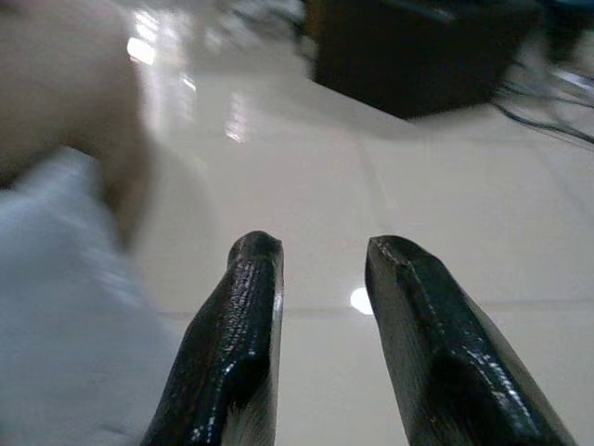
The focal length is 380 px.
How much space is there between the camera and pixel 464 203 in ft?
3.00

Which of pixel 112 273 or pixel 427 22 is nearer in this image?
pixel 112 273

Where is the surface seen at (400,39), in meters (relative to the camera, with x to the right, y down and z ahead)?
(0.278, -0.480, 0.987)

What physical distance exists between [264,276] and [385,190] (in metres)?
0.89

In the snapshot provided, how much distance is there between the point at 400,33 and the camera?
97.9 cm

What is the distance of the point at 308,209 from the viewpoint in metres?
0.87

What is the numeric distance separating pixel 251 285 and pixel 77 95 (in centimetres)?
55.5

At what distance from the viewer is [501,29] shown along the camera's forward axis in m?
1.00

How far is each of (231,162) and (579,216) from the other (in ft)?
2.85

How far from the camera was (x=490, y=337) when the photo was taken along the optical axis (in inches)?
2.34

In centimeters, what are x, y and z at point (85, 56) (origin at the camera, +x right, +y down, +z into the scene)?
(-30.5, -24.0, 54.3)

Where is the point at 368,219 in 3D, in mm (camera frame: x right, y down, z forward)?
(167, -3, 864)

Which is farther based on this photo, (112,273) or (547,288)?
(547,288)

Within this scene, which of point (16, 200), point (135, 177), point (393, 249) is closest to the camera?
point (393, 249)

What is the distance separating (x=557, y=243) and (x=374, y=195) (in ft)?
1.42

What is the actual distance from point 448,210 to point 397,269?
892 millimetres

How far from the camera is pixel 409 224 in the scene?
0.86 meters

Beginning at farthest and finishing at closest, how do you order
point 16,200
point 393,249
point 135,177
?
point 135,177
point 16,200
point 393,249

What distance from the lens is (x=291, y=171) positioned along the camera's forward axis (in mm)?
941

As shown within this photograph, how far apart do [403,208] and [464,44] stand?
48.2cm

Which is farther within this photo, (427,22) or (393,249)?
(427,22)

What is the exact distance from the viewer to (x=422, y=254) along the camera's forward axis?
0.08 meters

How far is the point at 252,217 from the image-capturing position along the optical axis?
0.84 m
